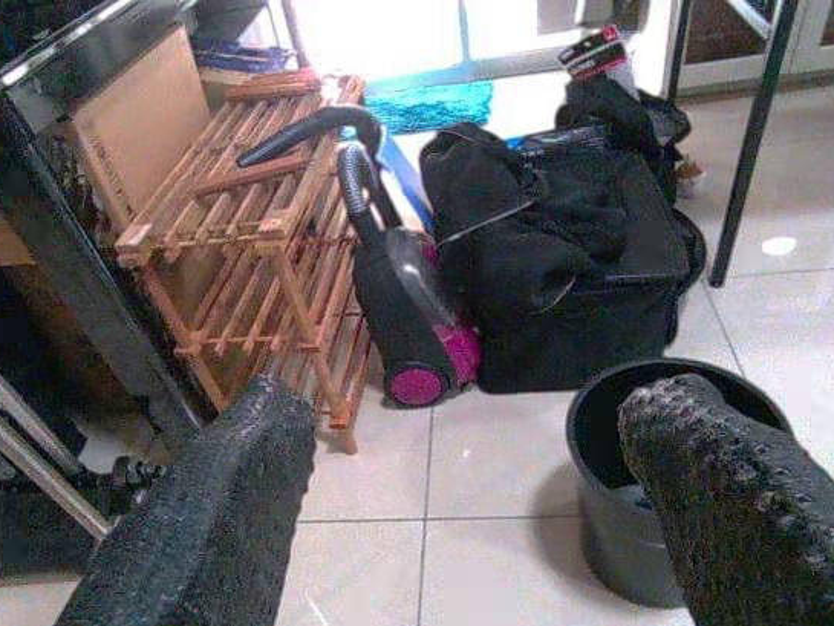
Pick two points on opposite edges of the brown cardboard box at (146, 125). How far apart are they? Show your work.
True size ≈ 16.1 cm
Edges: (111, 82), (176, 163)
Size in the image = sqrt((176 - 111)^2 + (163 - 82)^2) = 104 px
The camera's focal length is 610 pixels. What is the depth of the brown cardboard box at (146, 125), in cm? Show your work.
Distance = focal length * true size / size in the image = 610 * 16.1 / 104 = 94.4 cm
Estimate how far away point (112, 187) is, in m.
0.843
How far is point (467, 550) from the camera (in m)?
0.888
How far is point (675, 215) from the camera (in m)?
1.073
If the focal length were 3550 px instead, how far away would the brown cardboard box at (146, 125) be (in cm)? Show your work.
Distance = focal length * true size / size in the image = 3550 * 16.1 / 104 = 549.6 cm
